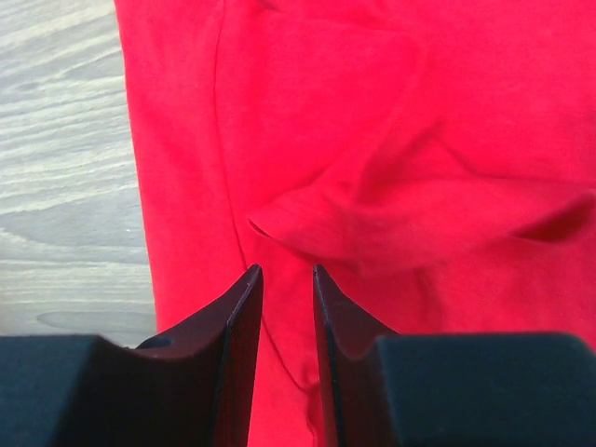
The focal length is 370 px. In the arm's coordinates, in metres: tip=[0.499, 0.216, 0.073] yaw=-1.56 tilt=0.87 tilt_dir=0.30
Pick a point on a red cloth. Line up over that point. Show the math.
Red cloth: pixel (402, 144)
Going straight down, the gripper lands at: (311, 260)
Offset right in the image: about 0.045 m
Offset up in the image: about 0.056 m
Image right, in the arm's axes = (cos(yaw), sin(yaw)) = (cos(-1.56), sin(-1.56)) = (0.011, -1.000)
Image up, in the arm's axes = (-sin(yaw), cos(yaw)) = (1.000, 0.011)
Move = offset right * image right + offset up * image up = 0.045 * (0.011, -1.000) + 0.056 * (1.000, 0.011) = (0.056, -0.044) m
New position = tip + move = (0.499, 0.216) + (0.056, -0.044) = (0.555, 0.172) m
Distance to move = sqrt(0.056^2 + (-0.044)^2) = 0.071 m
Lined up already (within 0.02 m)? 0.071 >= 0.02, so no
